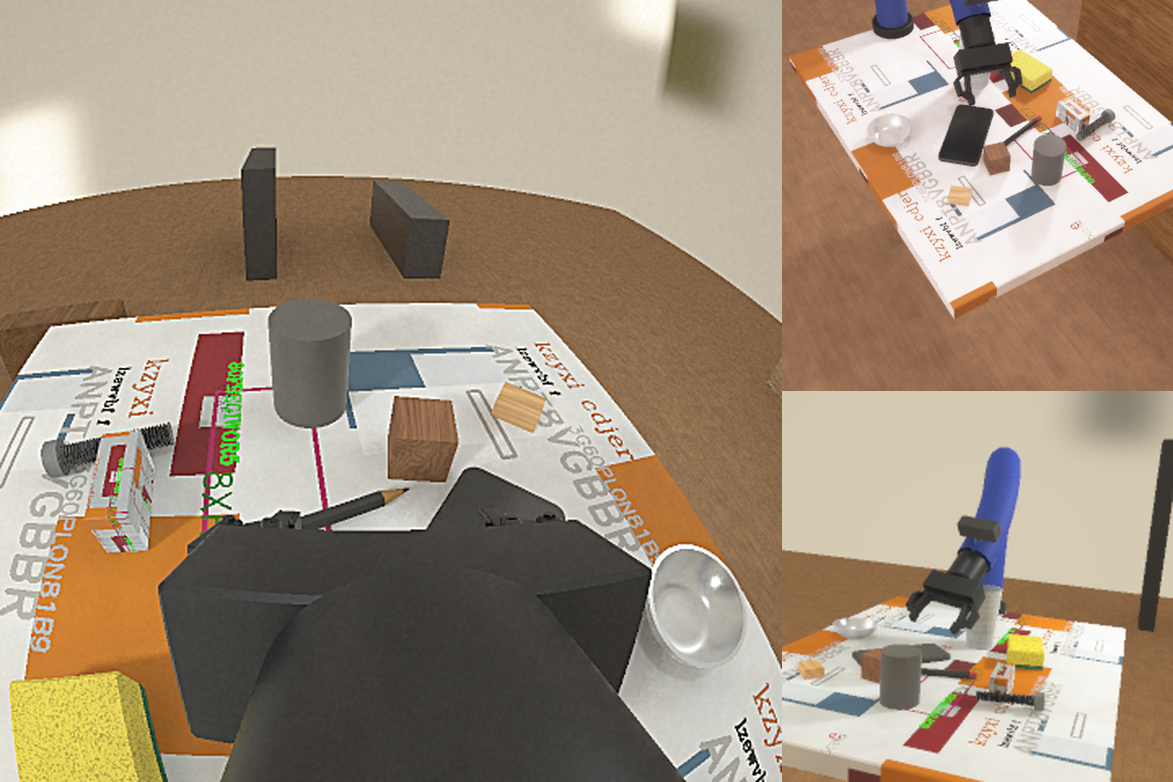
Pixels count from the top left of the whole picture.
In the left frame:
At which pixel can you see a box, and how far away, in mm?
[121, 492], 182 mm

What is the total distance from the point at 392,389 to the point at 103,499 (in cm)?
21.7

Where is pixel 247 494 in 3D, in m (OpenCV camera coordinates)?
(-0.084, 0.061, 0.235)

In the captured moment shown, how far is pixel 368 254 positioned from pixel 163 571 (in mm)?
2324

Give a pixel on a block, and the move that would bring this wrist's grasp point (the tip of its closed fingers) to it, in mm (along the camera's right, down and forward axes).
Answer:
(518, 406), offset (95, -41, 147)

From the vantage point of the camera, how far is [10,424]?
239 mm

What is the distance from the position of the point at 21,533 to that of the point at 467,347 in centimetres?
38.0

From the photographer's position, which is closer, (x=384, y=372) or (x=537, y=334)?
(x=384, y=372)

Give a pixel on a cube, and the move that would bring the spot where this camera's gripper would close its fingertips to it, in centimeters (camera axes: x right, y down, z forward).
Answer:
[421, 438], offset (1.7, -2.6, 7.9)

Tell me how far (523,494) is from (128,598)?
0.767 feet

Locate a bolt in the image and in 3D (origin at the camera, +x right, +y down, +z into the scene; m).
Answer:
(86, 452), at (-0.189, 0.039, 0.217)

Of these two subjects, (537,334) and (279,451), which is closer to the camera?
(279,451)

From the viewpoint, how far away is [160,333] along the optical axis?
1.160ft

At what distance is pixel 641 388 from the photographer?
5.325ft

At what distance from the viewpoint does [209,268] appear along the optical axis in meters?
2.04

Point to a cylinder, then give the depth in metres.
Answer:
[310, 360], 0.249 metres

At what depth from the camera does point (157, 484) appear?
0.751 ft

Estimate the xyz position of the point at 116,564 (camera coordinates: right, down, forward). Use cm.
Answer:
(-14.7, 9.5, 18.3)

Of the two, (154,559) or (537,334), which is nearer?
(154,559)

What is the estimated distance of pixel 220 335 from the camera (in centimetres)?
35.8

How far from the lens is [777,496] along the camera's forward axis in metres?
1.19

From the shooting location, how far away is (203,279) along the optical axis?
6.341 feet

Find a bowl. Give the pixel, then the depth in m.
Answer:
[696, 608], 0.192 m
